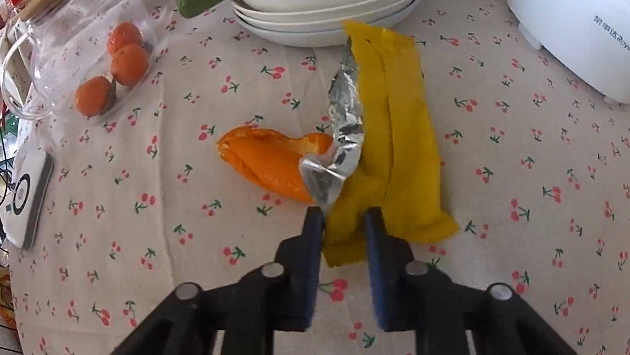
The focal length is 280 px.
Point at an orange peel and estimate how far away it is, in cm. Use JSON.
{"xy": [269, 162], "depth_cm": 13.7}
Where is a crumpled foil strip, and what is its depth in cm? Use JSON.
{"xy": [344, 128], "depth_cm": 11.3}
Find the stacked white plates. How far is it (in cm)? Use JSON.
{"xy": [330, 13], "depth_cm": 16.6}
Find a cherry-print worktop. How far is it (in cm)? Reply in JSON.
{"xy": [561, 224], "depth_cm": 13.1}
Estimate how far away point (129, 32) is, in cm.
20.1
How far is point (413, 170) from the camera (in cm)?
12.6
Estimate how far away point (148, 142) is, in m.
0.166
